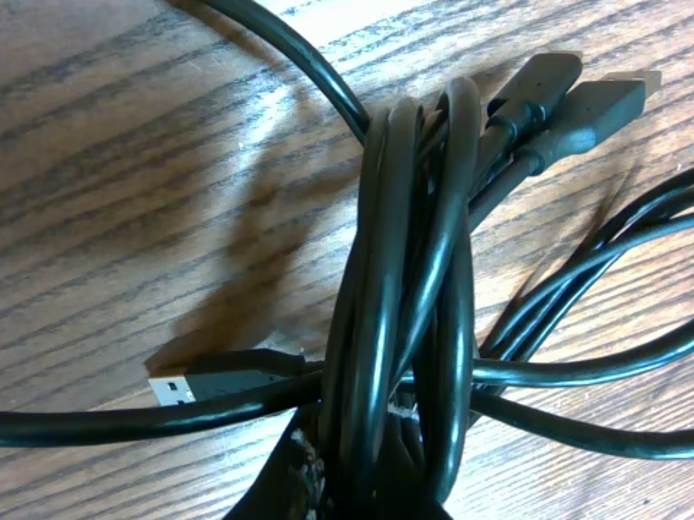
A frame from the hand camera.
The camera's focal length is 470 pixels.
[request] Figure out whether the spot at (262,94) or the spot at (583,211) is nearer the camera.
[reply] The spot at (262,94)
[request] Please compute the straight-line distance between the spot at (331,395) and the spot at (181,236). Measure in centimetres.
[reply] 6.3 cm
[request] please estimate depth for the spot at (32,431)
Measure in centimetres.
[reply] 7.4 cm
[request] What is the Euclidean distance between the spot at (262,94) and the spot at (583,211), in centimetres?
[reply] 10.4 cm
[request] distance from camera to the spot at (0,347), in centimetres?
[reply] 11.0 cm
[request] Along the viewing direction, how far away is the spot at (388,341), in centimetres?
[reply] 6.2 cm
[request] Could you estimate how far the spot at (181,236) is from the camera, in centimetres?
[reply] 11.3 cm
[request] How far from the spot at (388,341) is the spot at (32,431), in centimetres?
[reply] 5.9 cm
